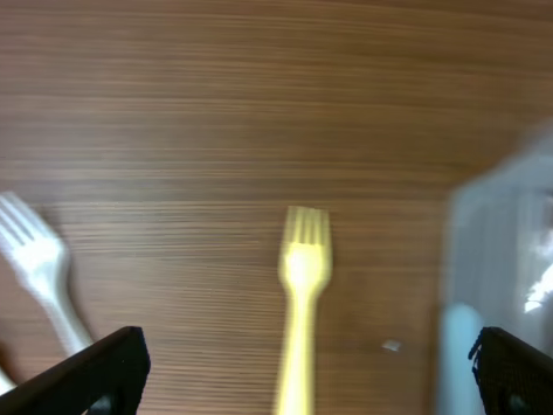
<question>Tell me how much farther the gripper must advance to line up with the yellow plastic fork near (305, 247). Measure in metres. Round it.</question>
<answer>Looks like 0.14 m.</answer>
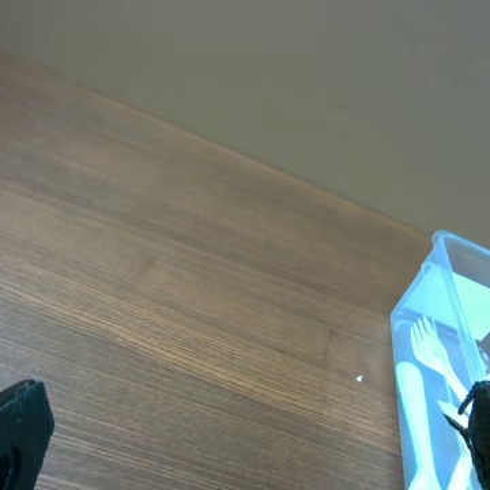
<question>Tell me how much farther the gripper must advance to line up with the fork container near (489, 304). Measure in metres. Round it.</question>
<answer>Looks like 0.28 m.</answer>
